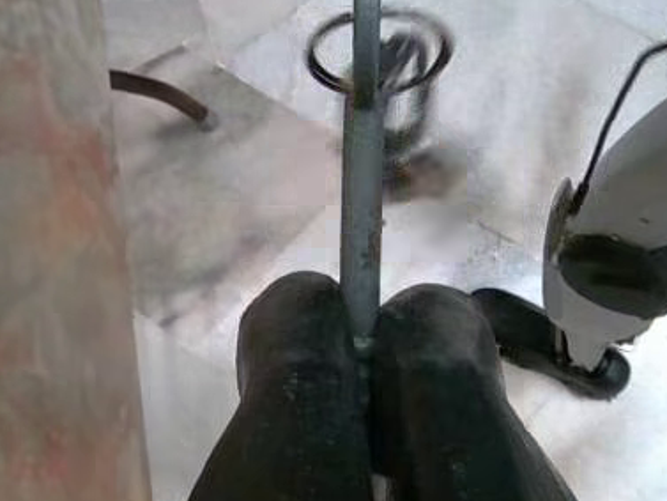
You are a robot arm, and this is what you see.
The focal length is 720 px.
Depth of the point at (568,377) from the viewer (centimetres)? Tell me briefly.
Looks like 75 centimeters.
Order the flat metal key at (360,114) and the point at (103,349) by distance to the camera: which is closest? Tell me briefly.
It looks like the flat metal key at (360,114) is nearer.
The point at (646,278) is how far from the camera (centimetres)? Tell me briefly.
That's 46 centimeters.
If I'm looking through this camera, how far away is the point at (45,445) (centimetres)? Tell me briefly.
It's roughly 40 centimeters from the lens.
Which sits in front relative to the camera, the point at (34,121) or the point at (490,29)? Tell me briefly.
Should be the point at (34,121).
